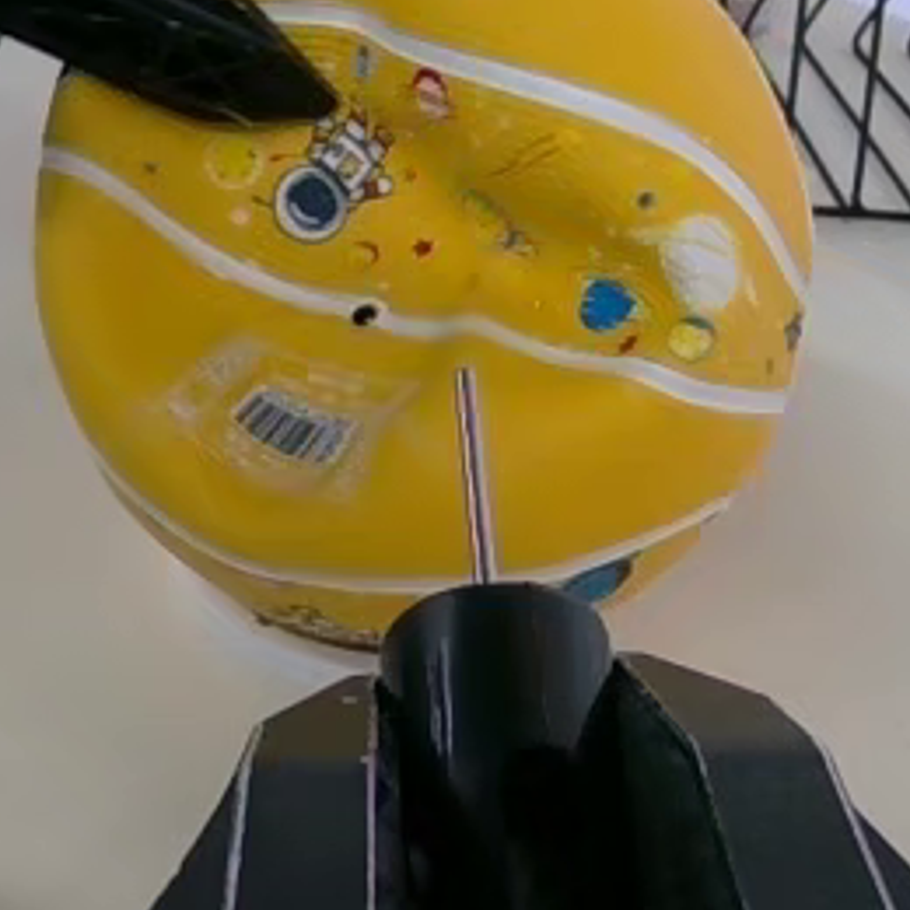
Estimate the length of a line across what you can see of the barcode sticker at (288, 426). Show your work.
True size ≈ 2.3 cm
Edge pixels: (241, 408), (345, 448)
Size in pixels = √((345 − 241)² + (448 − 408)²) = 111 px
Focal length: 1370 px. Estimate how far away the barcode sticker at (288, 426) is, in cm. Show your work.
Distance = focal length × true size / size in pixels = 1370 × 2.3 / 111 = 28.4 cm
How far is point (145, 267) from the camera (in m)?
0.281
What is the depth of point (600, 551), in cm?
26.8
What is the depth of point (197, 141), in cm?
28.2
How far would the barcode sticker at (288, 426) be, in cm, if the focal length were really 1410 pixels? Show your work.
Distance = focal length × true size / size in pixels = 1410 × 2.3 / 111 = 29.2 cm
